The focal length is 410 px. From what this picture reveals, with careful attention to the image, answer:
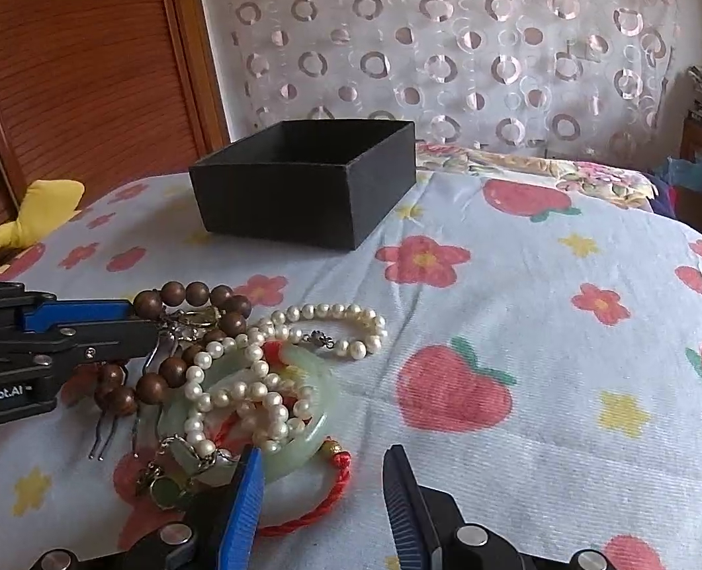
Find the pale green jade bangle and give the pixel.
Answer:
(306,440)

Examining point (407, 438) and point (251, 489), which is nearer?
point (251, 489)

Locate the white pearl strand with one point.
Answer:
(326,321)

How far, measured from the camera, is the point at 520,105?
175.5 centimetres

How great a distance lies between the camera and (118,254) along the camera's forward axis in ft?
1.000

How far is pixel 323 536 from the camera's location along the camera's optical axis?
0.113 m

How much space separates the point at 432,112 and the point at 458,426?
205.1 cm

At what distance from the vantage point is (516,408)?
0.149 m

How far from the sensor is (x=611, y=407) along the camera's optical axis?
0.143m

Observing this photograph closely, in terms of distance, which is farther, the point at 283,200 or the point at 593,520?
the point at 283,200

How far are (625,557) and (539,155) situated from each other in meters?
2.118

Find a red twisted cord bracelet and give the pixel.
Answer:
(319, 506)

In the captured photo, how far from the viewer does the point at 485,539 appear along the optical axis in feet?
0.232

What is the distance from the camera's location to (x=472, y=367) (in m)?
0.169

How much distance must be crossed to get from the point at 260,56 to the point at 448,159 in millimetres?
1392

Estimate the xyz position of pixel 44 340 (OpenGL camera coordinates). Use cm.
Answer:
(-11.0, -1.5, -11.6)

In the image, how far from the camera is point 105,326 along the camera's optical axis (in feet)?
0.496

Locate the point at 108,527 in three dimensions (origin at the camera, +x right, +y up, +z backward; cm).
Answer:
(-9.3, -8.9, -11.4)

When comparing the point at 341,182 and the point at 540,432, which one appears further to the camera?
the point at 341,182

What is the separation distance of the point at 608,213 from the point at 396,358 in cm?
24.9
